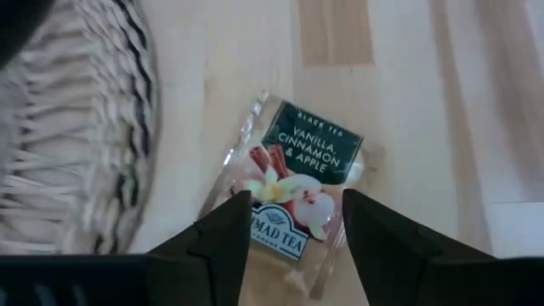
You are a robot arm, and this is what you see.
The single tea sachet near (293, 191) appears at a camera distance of 0.128 meters.
